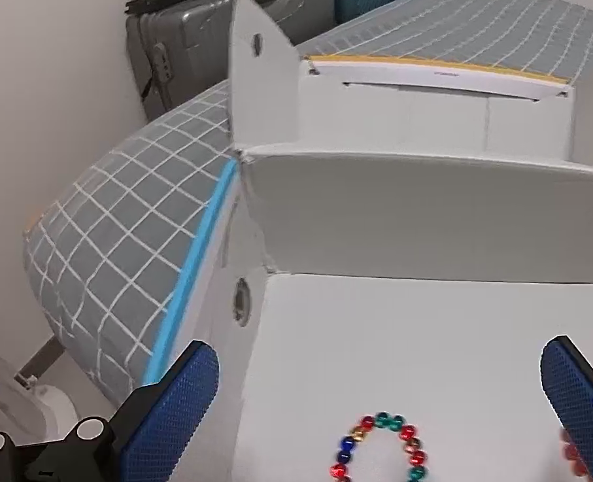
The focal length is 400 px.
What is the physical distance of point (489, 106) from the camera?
41.6cm

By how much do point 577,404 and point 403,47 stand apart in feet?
2.565

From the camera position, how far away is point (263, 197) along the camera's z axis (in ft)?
0.907

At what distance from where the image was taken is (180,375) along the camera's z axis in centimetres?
9.7

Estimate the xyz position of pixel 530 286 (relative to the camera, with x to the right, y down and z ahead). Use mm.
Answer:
(194, 39, 294)

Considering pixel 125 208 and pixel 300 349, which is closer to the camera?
pixel 300 349

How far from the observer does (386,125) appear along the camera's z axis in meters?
0.444

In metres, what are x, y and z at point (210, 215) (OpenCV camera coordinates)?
(-0.048, -0.014, 0.218)

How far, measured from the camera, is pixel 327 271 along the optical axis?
12.86 inches

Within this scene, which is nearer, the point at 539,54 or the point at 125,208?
the point at 125,208

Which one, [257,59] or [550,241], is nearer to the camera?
[550,241]

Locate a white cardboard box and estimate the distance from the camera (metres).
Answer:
(447, 225), 0.268 metres

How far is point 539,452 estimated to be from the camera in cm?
20.3

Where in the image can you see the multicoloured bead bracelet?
(380, 465)

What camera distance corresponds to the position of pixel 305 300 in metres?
0.316

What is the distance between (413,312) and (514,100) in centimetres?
30.2

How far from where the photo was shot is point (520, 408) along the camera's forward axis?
0.227 meters

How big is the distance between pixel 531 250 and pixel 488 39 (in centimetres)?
69.2

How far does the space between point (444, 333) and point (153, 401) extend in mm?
244
